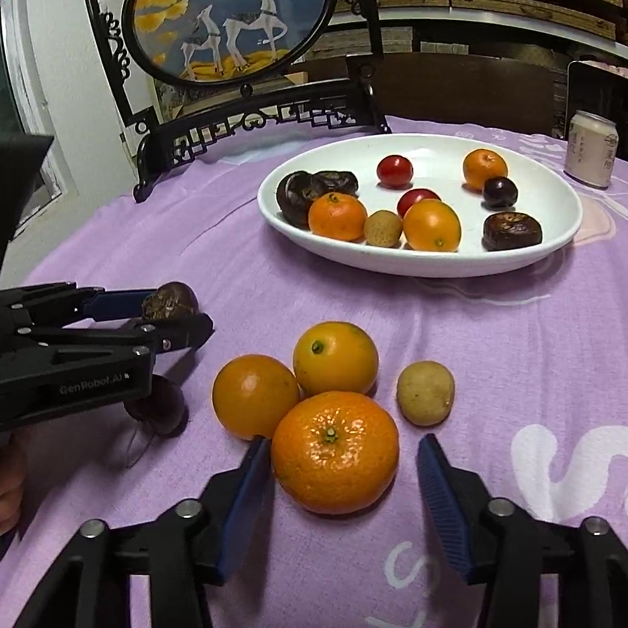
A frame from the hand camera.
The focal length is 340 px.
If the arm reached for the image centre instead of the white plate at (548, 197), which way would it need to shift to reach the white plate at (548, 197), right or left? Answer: right
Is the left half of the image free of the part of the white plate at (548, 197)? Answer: yes
